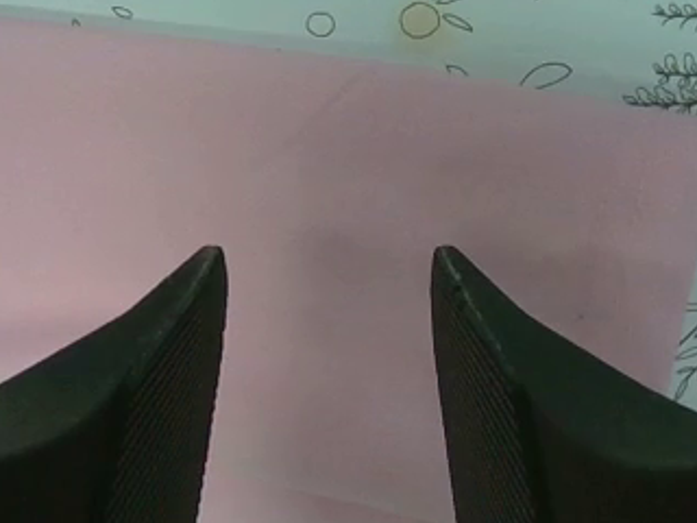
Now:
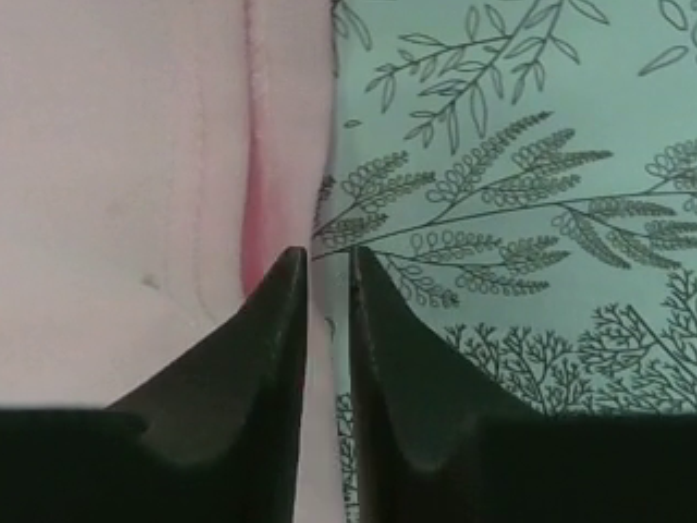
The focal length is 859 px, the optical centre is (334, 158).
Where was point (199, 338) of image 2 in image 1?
on the gripper
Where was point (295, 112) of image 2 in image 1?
hidden
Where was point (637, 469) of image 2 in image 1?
on the gripper
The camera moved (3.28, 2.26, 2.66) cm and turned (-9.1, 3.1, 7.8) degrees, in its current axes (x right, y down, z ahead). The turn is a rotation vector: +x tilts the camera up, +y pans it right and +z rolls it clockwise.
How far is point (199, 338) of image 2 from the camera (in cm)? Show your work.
Match in image 1: it moves with the camera, so can't triangulate
Depth by eye ≈ 10.1 cm
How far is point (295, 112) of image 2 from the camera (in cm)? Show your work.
Match in image 1: hidden, so can't triangulate
Depth by eye ≈ 17.0 cm
